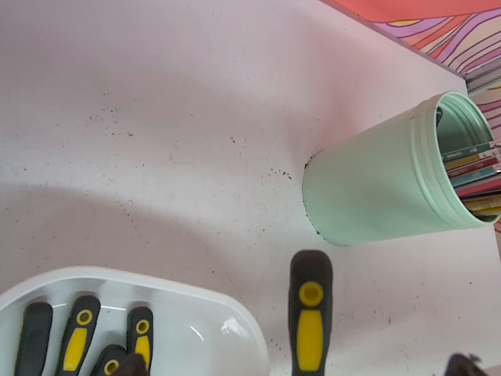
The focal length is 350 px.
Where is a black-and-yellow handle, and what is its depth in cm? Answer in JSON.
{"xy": [80, 330], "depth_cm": 21.2}
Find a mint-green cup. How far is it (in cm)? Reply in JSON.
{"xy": [376, 188], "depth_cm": 29.1}
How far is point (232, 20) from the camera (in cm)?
36.5
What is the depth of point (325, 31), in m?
0.452
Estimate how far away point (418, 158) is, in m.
0.257
